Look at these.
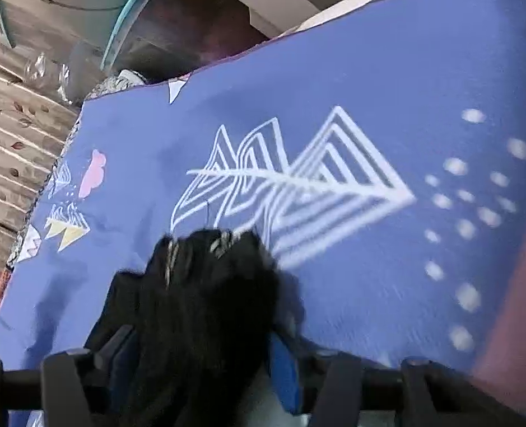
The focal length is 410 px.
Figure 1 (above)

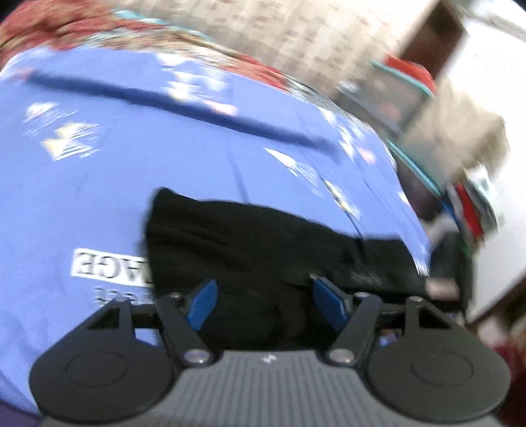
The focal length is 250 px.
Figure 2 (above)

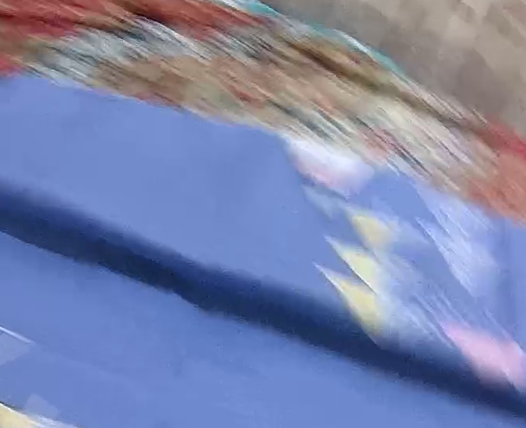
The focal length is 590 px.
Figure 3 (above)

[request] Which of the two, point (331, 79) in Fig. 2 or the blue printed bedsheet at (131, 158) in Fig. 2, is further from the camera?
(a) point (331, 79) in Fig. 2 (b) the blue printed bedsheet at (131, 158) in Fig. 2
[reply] (a)
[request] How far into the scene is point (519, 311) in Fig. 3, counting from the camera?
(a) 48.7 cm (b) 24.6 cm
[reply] (a)
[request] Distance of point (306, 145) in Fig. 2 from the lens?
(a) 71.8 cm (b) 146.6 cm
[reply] (a)
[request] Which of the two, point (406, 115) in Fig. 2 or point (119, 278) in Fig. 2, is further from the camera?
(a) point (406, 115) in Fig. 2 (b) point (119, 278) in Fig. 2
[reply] (a)
